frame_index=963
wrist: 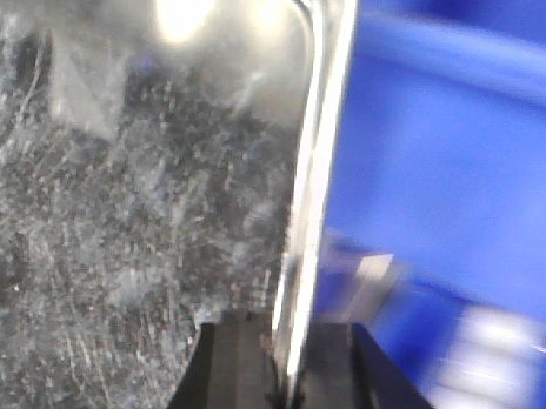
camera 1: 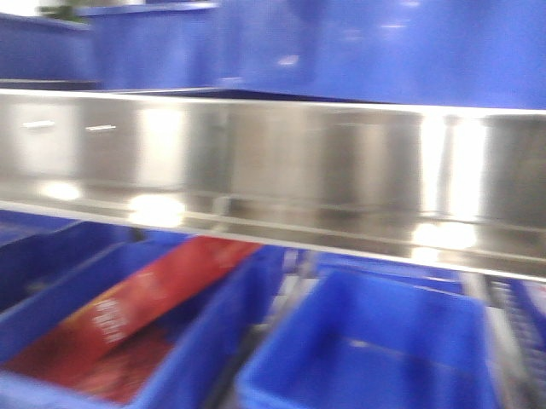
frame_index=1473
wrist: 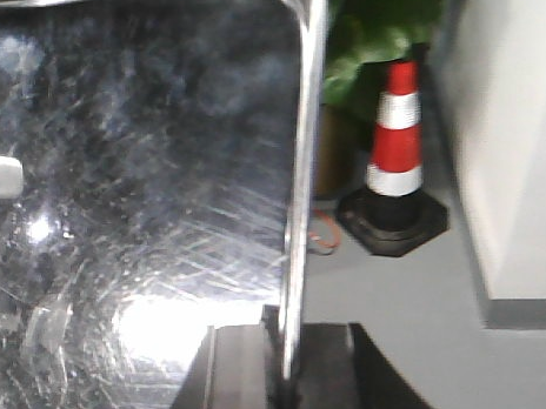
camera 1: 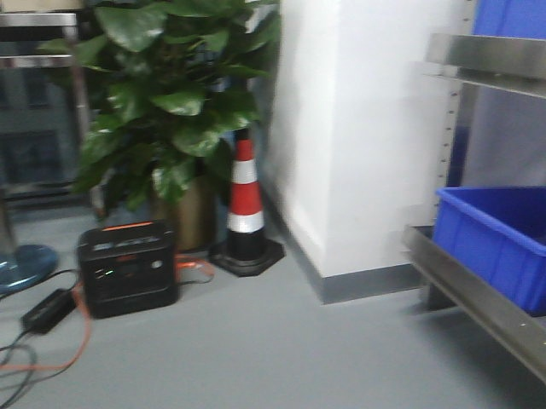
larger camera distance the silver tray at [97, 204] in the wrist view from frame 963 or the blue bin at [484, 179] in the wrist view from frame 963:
The blue bin.
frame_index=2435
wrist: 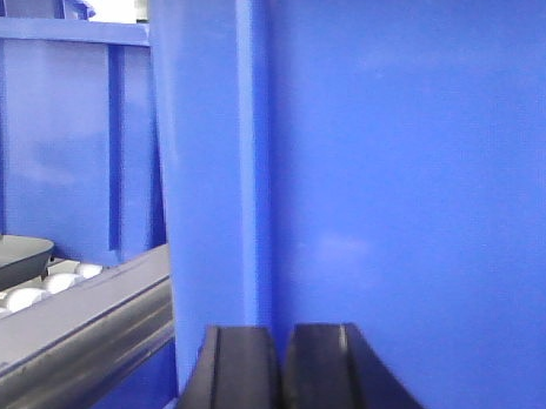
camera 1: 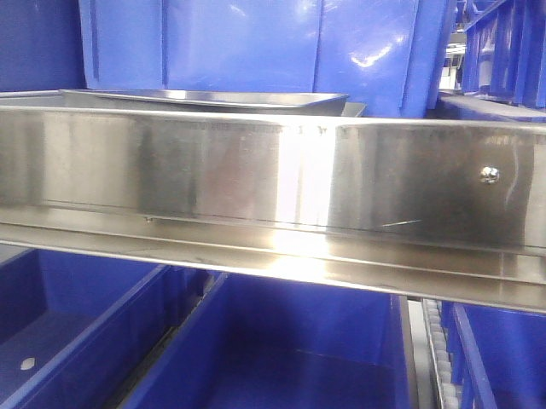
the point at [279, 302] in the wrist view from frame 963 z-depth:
0.130 m.
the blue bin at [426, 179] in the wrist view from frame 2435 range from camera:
0.147 m.
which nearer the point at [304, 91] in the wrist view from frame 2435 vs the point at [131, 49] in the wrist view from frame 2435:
The point at [304, 91] in the wrist view from frame 2435.
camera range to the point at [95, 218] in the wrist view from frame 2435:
0.440 m.
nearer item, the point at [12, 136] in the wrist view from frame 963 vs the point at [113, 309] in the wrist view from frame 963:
The point at [113, 309] in the wrist view from frame 963.
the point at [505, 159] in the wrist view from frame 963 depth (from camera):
0.297 m.
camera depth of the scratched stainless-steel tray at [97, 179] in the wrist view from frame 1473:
0.136 m.
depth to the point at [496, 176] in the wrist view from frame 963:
0.312 m.
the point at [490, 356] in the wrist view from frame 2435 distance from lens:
0.151 m.
